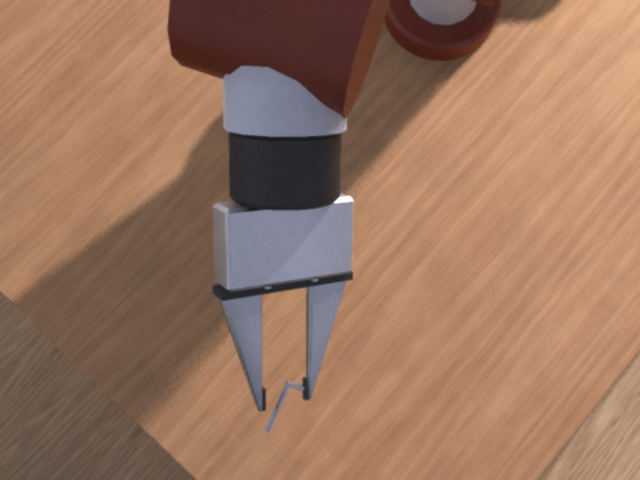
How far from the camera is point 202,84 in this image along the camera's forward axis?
85.6 cm

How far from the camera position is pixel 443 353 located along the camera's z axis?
2.562 ft

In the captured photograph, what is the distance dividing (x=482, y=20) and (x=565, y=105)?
13.2cm

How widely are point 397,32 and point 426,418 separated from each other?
1.368 ft

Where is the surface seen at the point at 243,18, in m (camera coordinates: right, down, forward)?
(-0.041, -0.120, 0.412)

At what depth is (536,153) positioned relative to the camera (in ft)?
2.73

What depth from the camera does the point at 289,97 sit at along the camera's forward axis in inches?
16.98

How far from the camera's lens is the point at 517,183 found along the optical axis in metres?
0.82

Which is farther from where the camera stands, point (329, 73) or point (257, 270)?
point (257, 270)

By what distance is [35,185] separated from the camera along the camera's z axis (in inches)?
32.61

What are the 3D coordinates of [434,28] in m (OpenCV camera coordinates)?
(0.125, -0.231, 0.831)

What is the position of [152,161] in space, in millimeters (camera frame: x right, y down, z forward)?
(-184, -86, 834)

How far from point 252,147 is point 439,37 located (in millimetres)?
451

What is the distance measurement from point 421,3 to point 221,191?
0.29 m

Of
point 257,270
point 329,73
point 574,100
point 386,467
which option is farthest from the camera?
point 574,100

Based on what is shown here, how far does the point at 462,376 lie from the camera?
77.5cm

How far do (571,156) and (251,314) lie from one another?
489 mm

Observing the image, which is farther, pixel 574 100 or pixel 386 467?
pixel 574 100

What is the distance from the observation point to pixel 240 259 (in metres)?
0.47

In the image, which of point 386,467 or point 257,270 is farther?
point 386,467

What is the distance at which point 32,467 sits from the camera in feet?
4.48

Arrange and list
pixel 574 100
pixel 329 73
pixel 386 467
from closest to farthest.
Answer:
pixel 329 73
pixel 386 467
pixel 574 100

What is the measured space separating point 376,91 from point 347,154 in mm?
82
